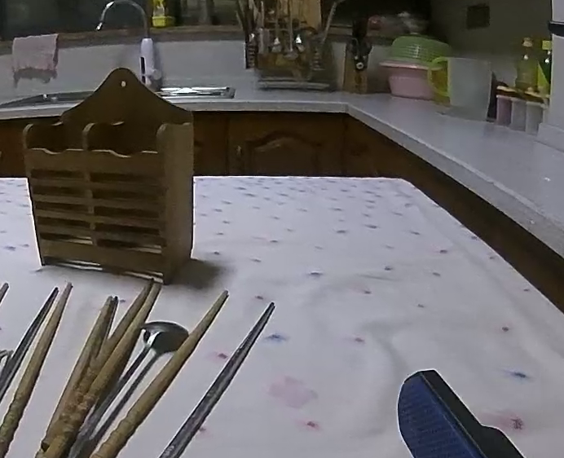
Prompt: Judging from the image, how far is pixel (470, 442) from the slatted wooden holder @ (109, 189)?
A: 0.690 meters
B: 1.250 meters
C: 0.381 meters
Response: C

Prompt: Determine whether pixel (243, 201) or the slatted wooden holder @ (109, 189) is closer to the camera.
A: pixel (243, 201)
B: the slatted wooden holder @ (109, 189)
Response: B

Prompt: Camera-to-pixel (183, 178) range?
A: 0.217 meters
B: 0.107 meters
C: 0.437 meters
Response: C

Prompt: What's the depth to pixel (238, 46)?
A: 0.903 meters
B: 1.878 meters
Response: B

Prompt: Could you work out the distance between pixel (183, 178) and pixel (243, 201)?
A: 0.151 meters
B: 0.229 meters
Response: B

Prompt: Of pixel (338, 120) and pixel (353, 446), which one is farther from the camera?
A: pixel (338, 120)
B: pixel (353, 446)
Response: A

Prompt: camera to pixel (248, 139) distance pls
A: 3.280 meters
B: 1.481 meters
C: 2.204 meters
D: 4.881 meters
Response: B

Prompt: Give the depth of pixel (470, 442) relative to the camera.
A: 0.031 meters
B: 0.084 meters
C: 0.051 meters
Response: B

